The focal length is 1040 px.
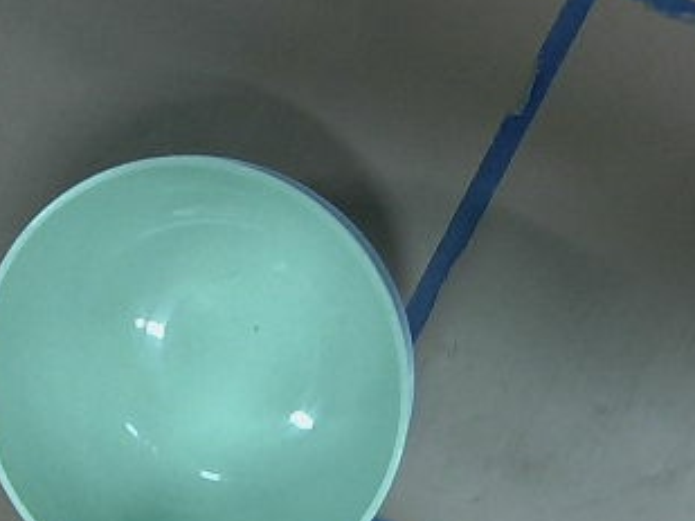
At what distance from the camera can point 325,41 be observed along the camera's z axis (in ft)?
1.36

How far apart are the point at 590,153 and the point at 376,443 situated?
5.60 inches

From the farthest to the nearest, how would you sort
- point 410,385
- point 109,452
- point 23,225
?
1. point 23,225
2. point 109,452
3. point 410,385

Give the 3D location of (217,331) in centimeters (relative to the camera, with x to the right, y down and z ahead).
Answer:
(-5.2, 2.9, 42.0)

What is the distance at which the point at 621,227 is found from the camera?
16.25 inches

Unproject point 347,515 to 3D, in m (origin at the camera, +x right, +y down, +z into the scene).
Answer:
(0.000, 0.091, 0.366)

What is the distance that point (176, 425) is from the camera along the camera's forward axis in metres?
0.42

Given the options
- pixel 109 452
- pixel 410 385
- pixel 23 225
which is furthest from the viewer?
pixel 23 225

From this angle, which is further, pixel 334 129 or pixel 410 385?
pixel 334 129

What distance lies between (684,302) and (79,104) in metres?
0.26

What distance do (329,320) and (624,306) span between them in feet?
0.39

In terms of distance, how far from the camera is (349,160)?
418mm

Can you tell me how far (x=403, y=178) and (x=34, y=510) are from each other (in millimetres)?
186

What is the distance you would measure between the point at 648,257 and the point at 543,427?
0.267ft

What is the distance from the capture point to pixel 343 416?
1.334 feet

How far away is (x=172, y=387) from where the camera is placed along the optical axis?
0.42m

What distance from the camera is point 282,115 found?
0.42m

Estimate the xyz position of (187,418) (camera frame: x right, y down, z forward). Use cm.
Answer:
(-6.4, 6.4, 42.0)

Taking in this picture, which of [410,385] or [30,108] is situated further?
[30,108]

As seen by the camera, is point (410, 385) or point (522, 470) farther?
point (522, 470)

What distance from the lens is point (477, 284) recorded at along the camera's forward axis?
0.42 meters

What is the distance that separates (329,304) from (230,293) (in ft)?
0.13

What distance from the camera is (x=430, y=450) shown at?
0.43 m
